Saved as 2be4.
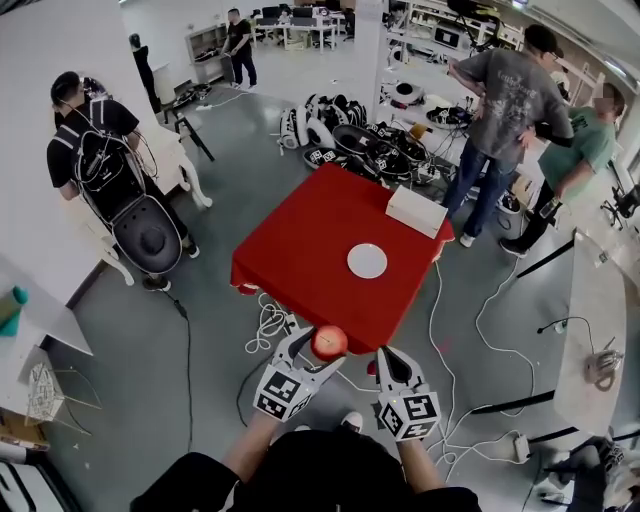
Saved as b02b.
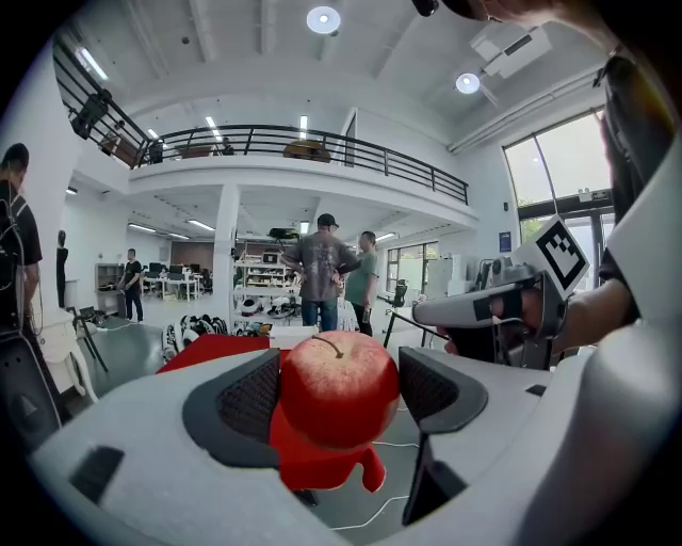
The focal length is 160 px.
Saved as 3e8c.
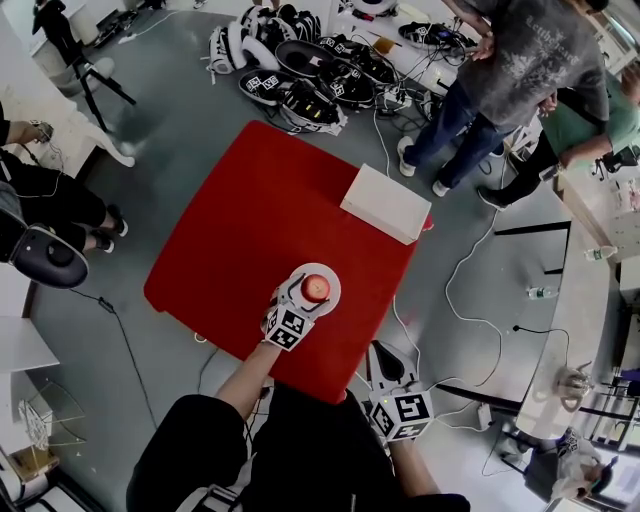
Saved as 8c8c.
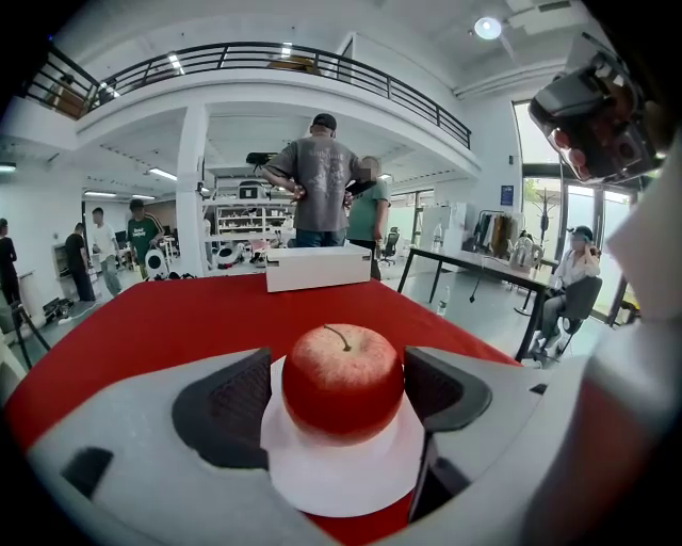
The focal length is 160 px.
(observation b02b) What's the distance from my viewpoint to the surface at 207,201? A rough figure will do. 2.9 m
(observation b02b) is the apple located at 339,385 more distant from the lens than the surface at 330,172 No
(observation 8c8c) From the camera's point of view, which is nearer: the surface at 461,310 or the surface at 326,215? The surface at 326,215
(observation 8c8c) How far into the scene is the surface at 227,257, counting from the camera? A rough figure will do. 1.8 m
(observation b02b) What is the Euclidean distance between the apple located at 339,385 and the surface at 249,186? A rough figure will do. 2.8 m
